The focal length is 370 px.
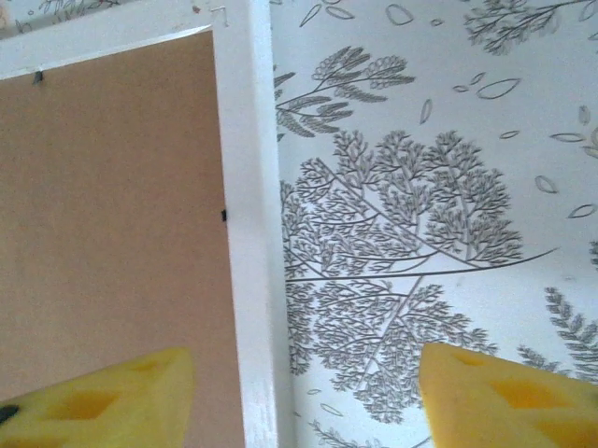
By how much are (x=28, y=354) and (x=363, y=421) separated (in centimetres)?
19.2

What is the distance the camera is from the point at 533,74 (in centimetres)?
10.4

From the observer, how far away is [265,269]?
0.458ft

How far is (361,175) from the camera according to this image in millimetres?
128

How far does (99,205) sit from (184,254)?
5.2 centimetres

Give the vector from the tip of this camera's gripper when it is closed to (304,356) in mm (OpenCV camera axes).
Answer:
(0, 18, 54)

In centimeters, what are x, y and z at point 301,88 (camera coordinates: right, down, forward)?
(0.0, -4.9, 13.1)

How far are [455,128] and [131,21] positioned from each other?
0.442ft

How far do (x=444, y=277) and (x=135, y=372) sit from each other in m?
0.096

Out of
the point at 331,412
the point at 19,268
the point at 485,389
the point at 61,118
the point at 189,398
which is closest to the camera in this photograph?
the point at 485,389

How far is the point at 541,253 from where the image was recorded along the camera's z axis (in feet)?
0.362

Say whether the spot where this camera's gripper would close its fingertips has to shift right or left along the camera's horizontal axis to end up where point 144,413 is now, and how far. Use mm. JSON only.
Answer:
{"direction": "left", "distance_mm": 30}

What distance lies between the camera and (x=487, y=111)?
110 mm

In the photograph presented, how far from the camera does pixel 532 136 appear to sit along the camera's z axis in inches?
4.21

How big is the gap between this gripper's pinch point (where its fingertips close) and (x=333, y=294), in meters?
0.047

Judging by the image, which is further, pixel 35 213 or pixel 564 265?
pixel 35 213

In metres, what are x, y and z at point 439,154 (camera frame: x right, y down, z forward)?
(0.044, -0.022, 0.117)

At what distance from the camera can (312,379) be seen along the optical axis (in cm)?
14.7

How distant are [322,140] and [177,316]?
9.9cm

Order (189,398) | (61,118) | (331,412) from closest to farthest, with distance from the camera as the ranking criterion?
(189,398) → (331,412) → (61,118)

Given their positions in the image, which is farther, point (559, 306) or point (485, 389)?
point (559, 306)

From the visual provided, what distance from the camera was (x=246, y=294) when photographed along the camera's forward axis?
144 millimetres

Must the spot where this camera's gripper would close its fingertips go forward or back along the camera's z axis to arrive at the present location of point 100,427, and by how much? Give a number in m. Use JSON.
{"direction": "back", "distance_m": 0.036}

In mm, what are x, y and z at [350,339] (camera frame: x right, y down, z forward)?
(19, 44, 138)

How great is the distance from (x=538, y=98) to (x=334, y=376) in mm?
118

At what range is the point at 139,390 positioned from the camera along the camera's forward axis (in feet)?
0.223

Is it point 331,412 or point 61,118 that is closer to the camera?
point 331,412
